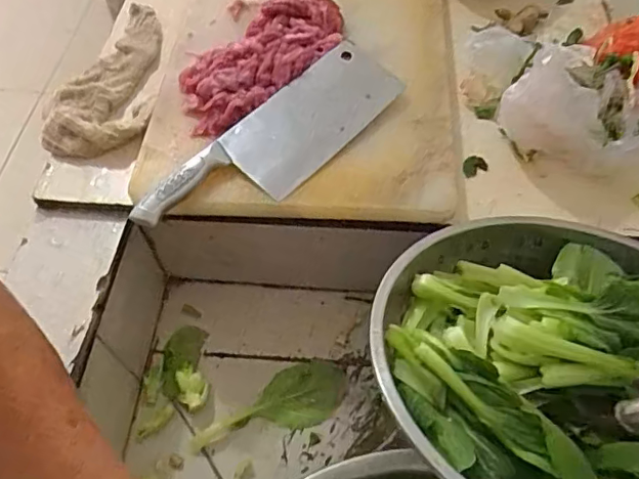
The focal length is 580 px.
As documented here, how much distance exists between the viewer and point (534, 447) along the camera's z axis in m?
0.393

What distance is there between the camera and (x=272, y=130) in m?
0.558

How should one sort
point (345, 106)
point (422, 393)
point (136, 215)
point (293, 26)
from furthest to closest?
point (293, 26) → point (345, 106) → point (136, 215) → point (422, 393)

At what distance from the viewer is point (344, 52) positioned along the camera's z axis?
1.987ft

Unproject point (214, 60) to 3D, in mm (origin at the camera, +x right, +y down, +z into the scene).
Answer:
(-110, -186, 603)

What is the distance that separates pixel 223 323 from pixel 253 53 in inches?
11.49

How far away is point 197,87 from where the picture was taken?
59.8 centimetres

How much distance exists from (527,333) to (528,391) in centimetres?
4.3

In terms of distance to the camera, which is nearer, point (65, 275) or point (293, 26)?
point (65, 275)

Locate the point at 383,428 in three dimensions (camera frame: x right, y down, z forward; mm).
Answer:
(64, 188, 574)

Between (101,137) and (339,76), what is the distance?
24.8cm

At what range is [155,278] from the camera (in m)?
0.636

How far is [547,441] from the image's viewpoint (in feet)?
1.308

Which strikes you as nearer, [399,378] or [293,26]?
[399,378]

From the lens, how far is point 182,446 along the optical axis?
1.859 ft

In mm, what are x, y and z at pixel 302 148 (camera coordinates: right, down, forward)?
(-16, -86, 545)

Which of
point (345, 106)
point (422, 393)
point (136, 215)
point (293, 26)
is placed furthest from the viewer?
point (293, 26)

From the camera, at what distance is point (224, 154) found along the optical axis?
54.1 centimetres

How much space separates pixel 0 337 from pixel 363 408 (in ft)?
1.192

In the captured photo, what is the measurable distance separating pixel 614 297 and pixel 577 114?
199 mm

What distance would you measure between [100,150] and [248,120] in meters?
0.159

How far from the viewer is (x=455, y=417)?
40.4 cm
